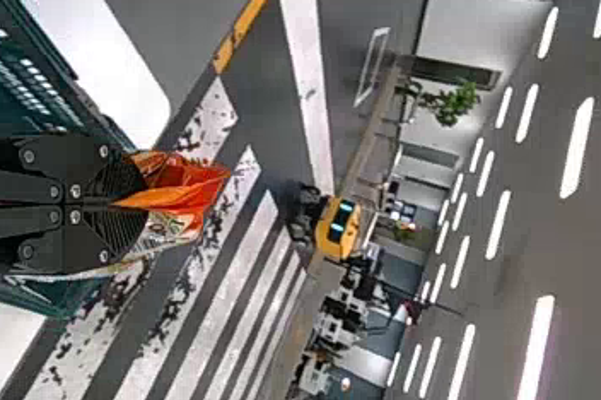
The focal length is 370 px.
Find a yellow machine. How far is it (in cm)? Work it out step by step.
Position in the image: (326, 221)
Endpoints: (316, 247), (335, 197)
Size in pixels = √((335 - 316)² + (247 - 197)²) = 53 px
Real size ≈ 64.5 cm
Depth = focal length × real size / size in pixels = 370 × 64.5 / 53 = 450.3 cm
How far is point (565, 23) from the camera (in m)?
6.915
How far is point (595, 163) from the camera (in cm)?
372.9
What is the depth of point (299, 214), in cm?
466.3
